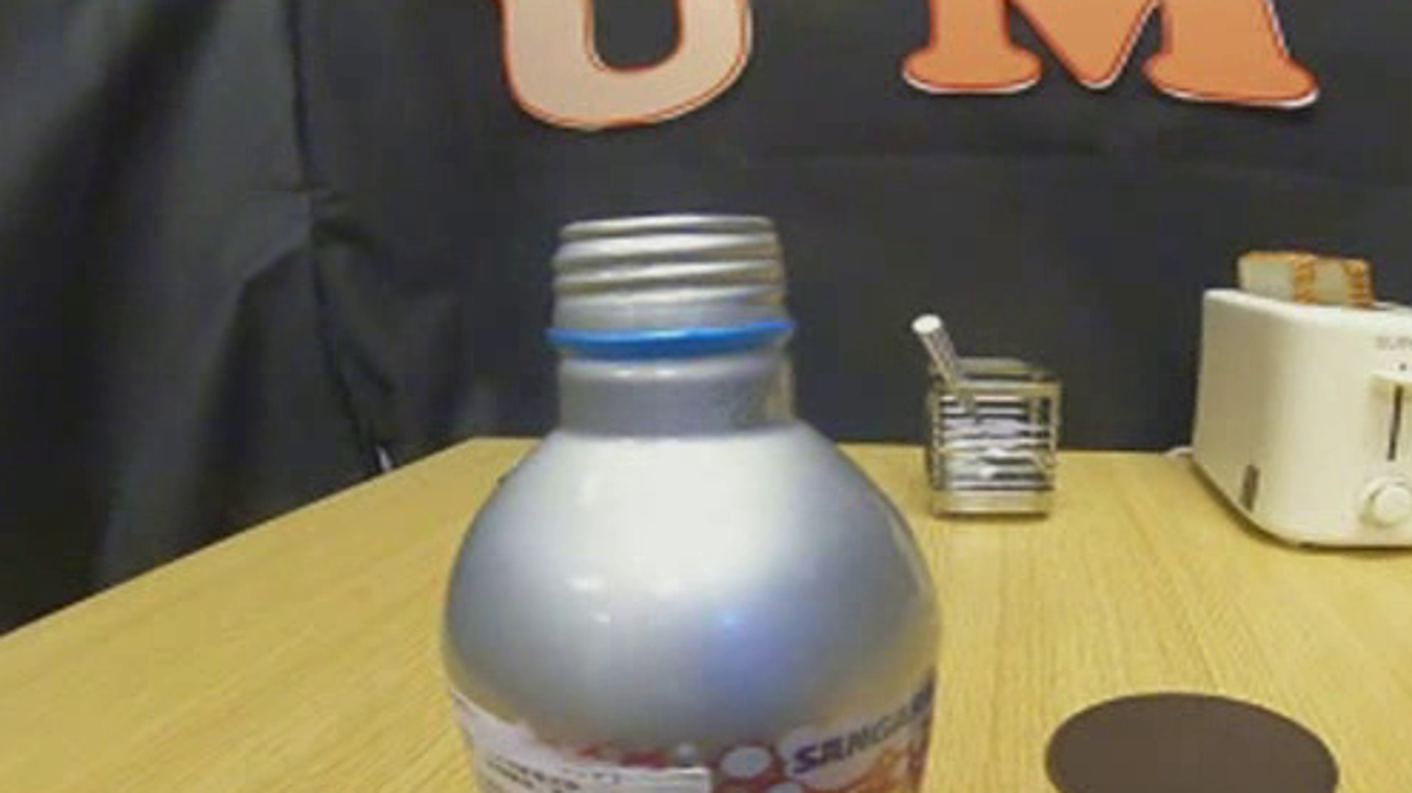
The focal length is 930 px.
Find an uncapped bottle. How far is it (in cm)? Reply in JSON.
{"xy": [694, 660], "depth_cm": 10.3}
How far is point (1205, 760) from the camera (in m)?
0.254
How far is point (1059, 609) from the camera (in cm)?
39.0
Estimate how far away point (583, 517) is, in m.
0.110
